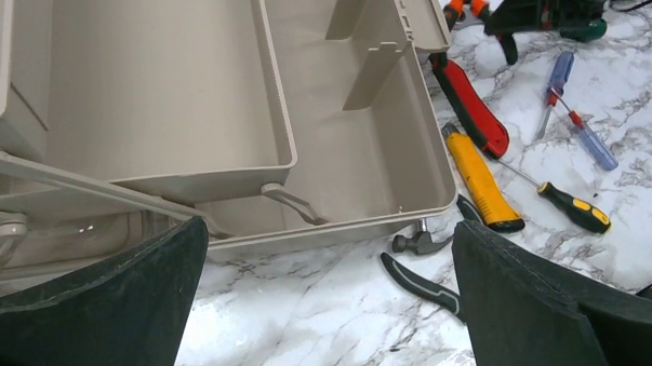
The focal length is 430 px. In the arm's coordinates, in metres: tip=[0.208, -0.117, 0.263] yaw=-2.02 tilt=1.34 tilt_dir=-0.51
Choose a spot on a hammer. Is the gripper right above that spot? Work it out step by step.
Hammer: pixel (422, 243)
Spot straight below the gripper: (277, 324)
Error right in the image ≈ 0.135 m
Error up in the image ≈ 0.077 m
Image right, in the arm's axes = (cos(yaw), sin(yaw)) = (cos(-2.02), sin(-2.02)) = (-0.434, -0.901)
Image up, in the arm's axes = (-sin(yaw), cos(yaw)) = (0.901, -0.434)
Move = error right · image right + error up · image up = 0.135 · (-0.434, -0.901) + 0.077 · (0.901, -0.434) = (0.011, -0.155) m
Goal = tip + move = (0.208, -0.117) + (0.011, -0.155) = (0.219, -0.272) m
Distance to move = √(0.011² + (-0.155)²) = 0.155 m
Lined up (within 0.02 m)? 0.155 ≥ 0.02, so no
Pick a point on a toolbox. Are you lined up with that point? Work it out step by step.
Toolbox: pixel (214, 67)
Spot straight below the gripper: (277, 324)
Error right in the image ≈ -0.065 m
Error up in the image ≈ 0.148 m
Image right, in the arm's axes = (cos(yaw), sin(yaw)) = (cos(-2.02), sin(-2.02)) = (-0.434, -0.901)
Image up, in the arm's axes = (-sin(yaw), cos(yaw)) = (0.901, -0.434)
Move = error right · image right + error up · image up = -0.065 · (-0.434, -0.901) + 0.148 · (0.901, -0.434) = (0.162, -0.006) m
Goal = tip + move = (0.208, -0.117) + (0.162, -0.006) = (0.370, -0.123) m
Distance to move = √(0.162² + (-0.006)²) = 0.162 m
Lined up (within 0.02 m)? 0.162 ≥ 0.02, so no
